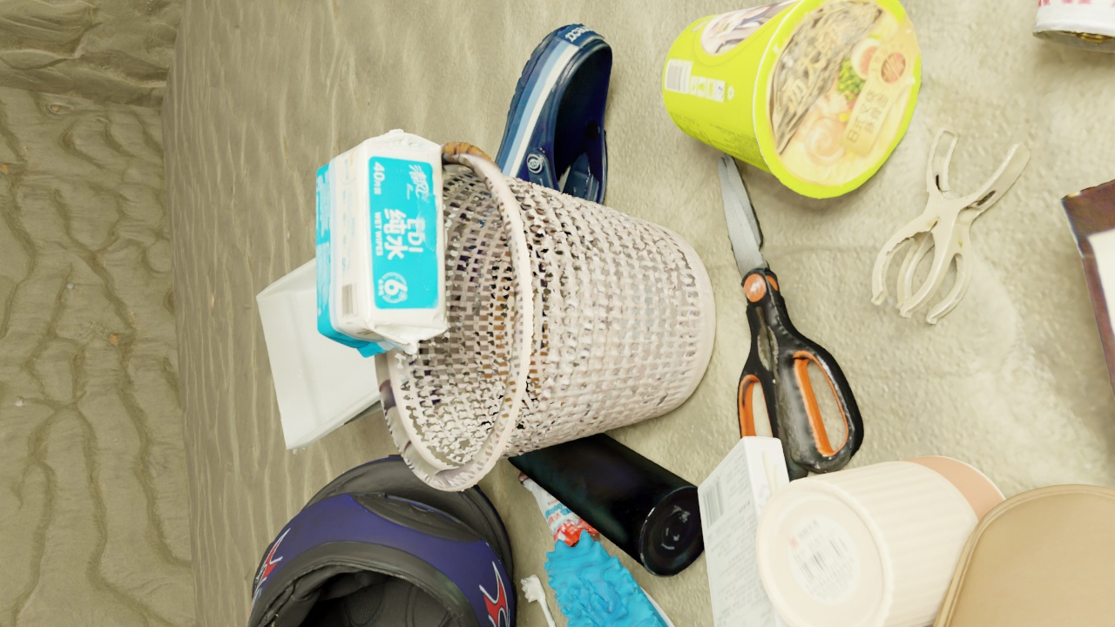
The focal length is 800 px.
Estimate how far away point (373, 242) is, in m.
0.478
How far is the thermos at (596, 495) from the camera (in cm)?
64.8
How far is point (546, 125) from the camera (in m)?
0.623
